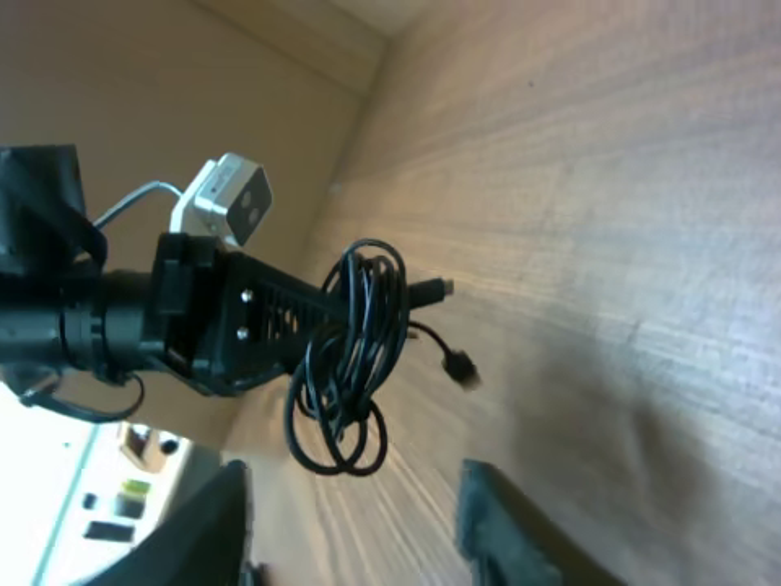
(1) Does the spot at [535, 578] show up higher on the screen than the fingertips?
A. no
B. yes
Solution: A.
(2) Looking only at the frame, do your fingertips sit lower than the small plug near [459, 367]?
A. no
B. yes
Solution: B.
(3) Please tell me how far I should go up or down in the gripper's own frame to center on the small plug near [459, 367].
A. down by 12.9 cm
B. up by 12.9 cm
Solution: A.
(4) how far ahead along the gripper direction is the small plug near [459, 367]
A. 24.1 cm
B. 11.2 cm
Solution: A.
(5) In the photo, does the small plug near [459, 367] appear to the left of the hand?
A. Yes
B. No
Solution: B.
